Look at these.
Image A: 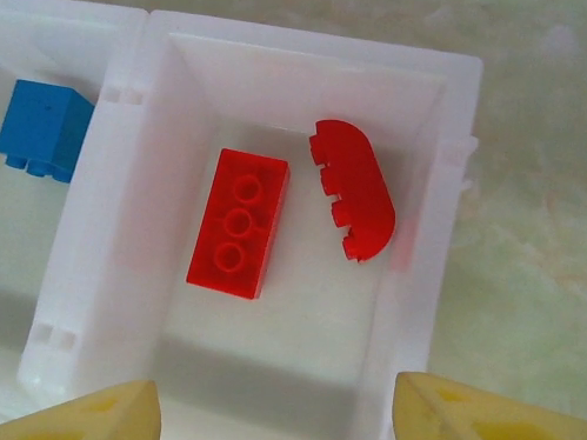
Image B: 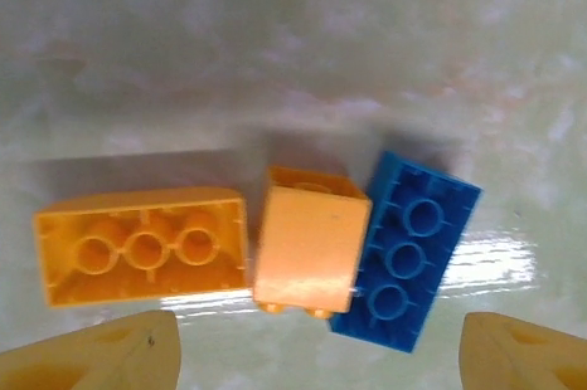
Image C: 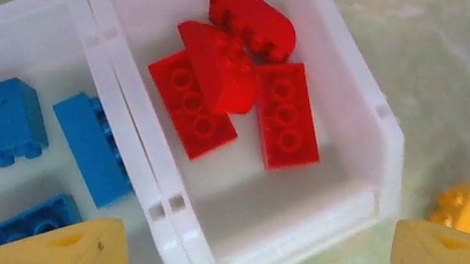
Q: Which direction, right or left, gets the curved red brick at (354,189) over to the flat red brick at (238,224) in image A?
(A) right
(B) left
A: (B)
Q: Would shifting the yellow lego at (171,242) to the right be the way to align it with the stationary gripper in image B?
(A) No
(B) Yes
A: (B)
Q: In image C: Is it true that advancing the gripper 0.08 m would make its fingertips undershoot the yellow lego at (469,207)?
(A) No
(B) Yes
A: (B)
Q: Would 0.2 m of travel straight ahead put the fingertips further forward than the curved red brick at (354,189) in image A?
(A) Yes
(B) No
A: (A)
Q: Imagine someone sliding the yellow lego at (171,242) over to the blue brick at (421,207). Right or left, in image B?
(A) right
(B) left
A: (A)
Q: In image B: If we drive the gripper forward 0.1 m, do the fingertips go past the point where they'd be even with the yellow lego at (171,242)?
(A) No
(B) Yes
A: (B)
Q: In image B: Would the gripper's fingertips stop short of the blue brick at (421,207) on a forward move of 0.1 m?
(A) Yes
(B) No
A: (B)
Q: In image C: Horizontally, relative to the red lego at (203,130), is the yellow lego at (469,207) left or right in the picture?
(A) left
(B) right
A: (B)
